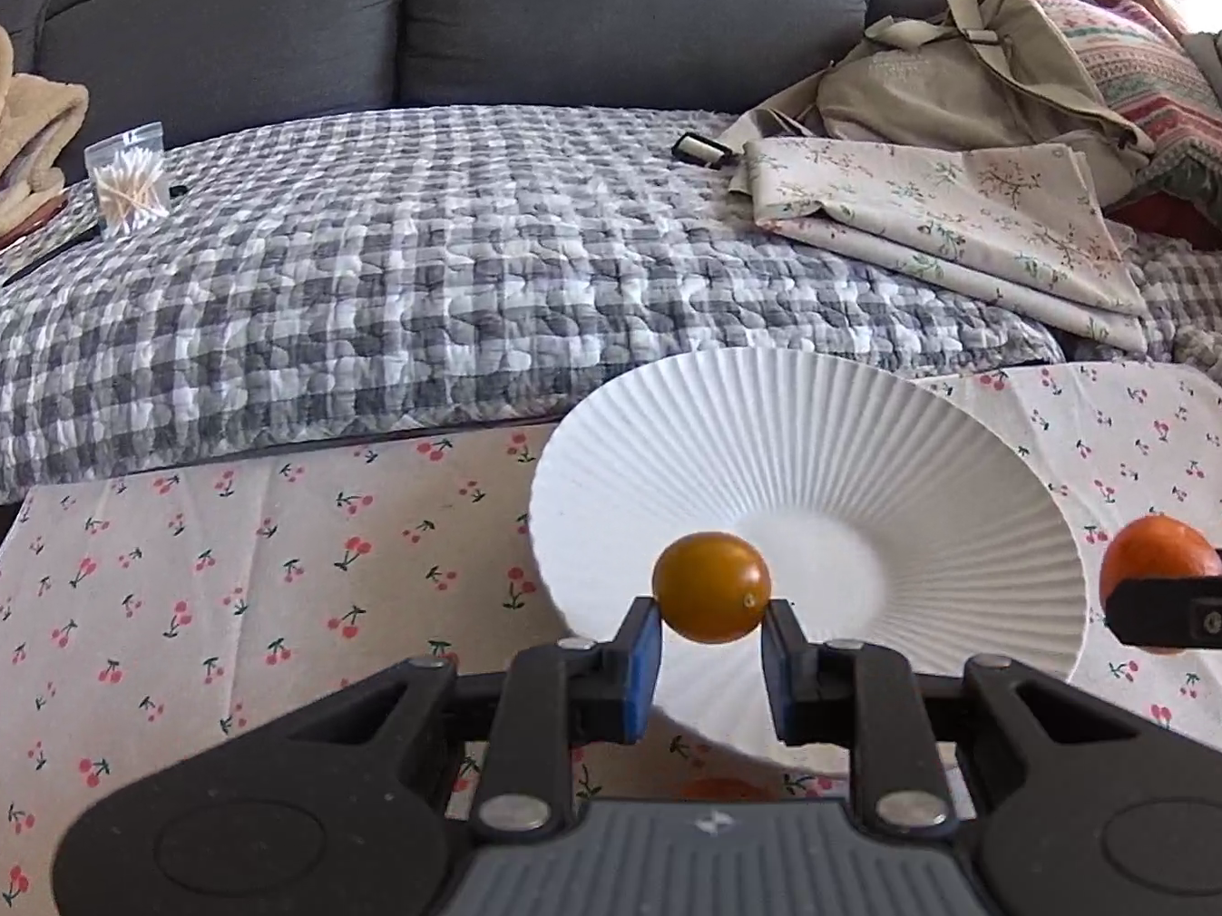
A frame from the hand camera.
Tell me if the orange tomato at pixel (708,579) would slide into a 1 centimeter opening without touching the sides. Reply YES or NO.
=> NO
which one is more distant the white ribbed bowl or the orange tomato at pixel (708,579)
=> white ribbed bowl
